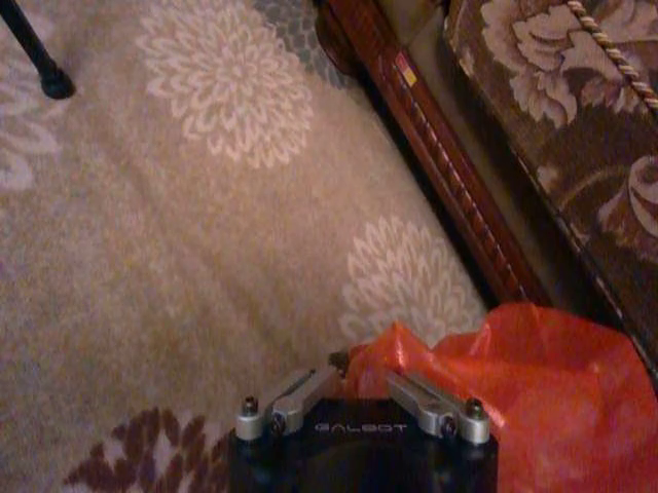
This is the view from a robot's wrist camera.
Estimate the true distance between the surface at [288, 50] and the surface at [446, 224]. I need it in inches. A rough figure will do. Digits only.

19

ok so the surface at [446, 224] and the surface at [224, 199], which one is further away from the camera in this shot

surface at [446, 224]

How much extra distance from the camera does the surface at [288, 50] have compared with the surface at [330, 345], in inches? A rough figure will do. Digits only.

8

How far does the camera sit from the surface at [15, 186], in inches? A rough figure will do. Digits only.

15

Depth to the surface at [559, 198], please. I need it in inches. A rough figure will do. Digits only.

21

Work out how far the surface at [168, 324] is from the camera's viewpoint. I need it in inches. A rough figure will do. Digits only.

17

